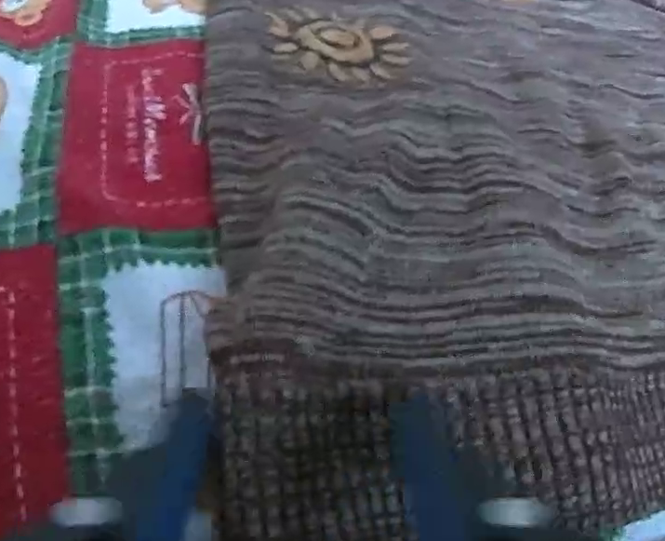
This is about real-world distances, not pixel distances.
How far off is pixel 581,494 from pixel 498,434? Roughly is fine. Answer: Measured point to point, pixel 498,434 and pixel 581,494 are 27 mm apart.
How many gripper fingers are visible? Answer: Two fingers
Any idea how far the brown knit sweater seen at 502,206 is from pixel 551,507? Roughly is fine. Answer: Pixel 551,507 lies at a distance from the brown knit sweater seen at 502,206 of about 85 mm.
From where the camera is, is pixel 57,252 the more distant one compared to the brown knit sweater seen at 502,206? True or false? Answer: false
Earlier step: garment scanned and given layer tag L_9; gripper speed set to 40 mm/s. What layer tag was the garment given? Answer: The garment was given layer tag L_9.
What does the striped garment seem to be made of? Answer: Knitted fabric
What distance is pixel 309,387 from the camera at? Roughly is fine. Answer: The camera sees pixel 309,387 at a depth of 121 mm.
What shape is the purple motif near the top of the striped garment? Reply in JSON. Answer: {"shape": "sun or flower", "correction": "the motif is tan or gold, not purple"}
